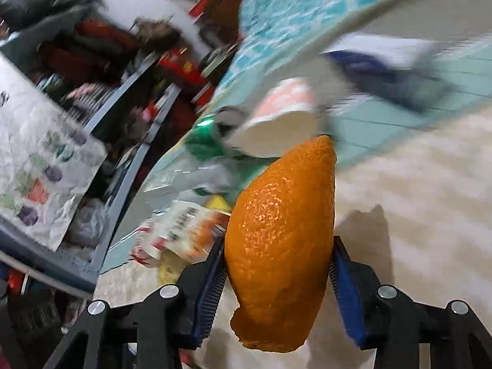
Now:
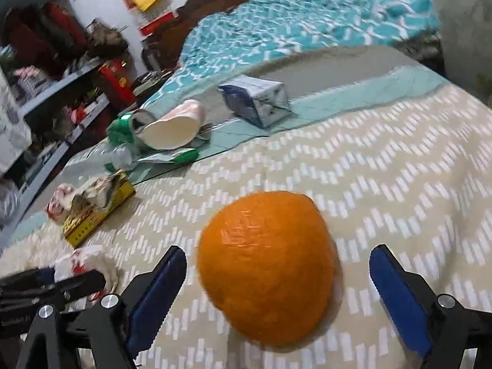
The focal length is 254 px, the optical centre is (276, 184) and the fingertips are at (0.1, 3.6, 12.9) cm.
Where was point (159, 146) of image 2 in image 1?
[265, 153]
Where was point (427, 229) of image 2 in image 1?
out of view
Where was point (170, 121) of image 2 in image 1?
[273, 119]
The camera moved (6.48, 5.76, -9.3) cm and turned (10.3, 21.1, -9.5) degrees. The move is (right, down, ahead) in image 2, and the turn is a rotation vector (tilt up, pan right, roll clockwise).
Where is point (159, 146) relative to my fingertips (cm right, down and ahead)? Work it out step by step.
In image 1: (265, 153)
Lens distortion: too large to triangulate
Depth by eye ≈ 31.9 cm
Right of the camera ≈ -16.0 cm
Down from the camera ≈ -5.2 cm
From the fingertips = (right, down, depth) - fingertips = (-16.0, -5.2, 31.9) - (0.1, 3.6, 12.9) = (-16.1, -8.8, 19.0) cm
Between the fingers? no
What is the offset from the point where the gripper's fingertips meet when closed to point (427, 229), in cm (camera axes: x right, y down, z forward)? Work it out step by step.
In image 1: out of view, so can't triangulate
Depth by eye ≈ 12.9 cm
Right of the camera ≈ 8.9 cm
Down from the camera ≈ 2.7 cm
From the fingertips = (right, down, depth) - fingertips = (8.9, 2.7, 12.9) - (0.1, 3.6, 12.9) = (8.8, -0.9, 0.0) cm
Between the fingers? no
